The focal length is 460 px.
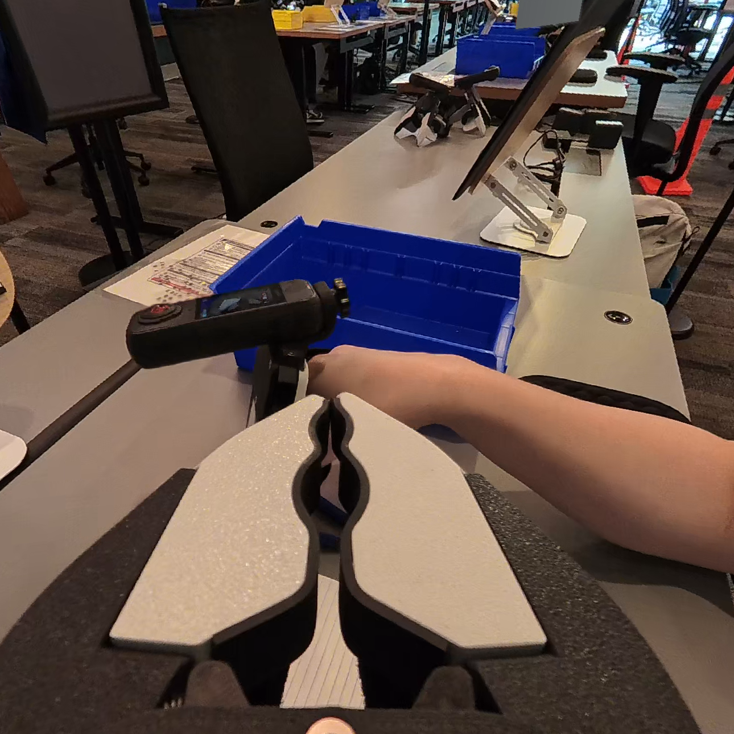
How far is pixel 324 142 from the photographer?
4.16m

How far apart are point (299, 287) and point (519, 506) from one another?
26.4cm

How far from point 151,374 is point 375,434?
464 mm

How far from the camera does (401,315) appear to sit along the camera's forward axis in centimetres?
62.9

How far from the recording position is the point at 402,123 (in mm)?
1513

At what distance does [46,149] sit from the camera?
373.8cm

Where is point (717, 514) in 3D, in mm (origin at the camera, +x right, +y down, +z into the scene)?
(225, 98, 302)

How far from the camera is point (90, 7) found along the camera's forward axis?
77.4cm

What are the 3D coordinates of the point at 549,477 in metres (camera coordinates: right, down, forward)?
(0.123, 0.077, 0.312)

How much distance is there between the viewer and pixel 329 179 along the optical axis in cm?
118.0

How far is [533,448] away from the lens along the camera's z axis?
1.000 ft

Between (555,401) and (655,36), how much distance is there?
622.7cm

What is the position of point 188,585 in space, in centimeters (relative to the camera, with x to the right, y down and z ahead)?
(-2.8, 3.4, 6.5)

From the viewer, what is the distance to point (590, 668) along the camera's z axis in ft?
0.19

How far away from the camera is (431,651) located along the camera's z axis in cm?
6.0

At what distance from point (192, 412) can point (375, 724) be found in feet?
1.48
